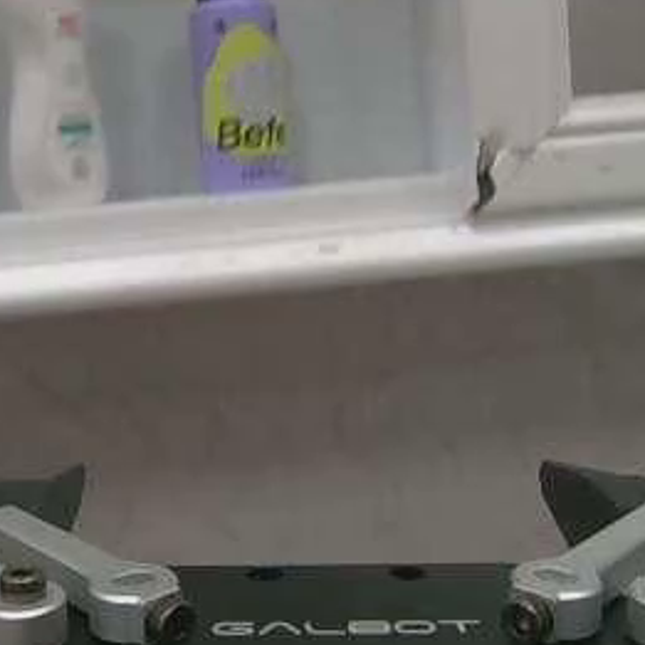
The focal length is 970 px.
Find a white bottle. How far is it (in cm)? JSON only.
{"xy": [53, 132], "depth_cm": 45.8}
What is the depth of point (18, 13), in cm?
45.7
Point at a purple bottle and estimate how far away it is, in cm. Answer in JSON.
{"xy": [240, 65], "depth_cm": 46.8}
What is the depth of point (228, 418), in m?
0.562
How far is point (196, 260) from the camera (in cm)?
43.7
